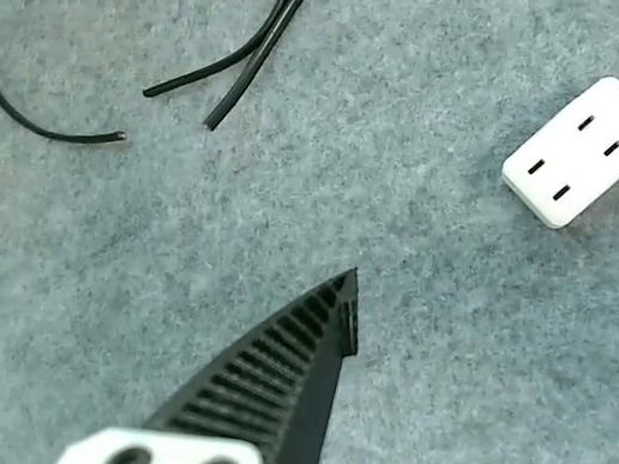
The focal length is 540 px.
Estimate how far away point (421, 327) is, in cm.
20.8
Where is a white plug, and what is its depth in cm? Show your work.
Position in the image: (611, 127)
Opposite edges: (559, 112), (618, 179)
Span in the image = sqrt((618 - 559)^2 + (179 - 112)^2) = 89 px
True span: about 2.9 cm
Depth = focal length * true span / span in the image = 540 * 2.9 / 89 = 17.6 cm
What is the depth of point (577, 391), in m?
0.192
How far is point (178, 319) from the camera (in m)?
0.237
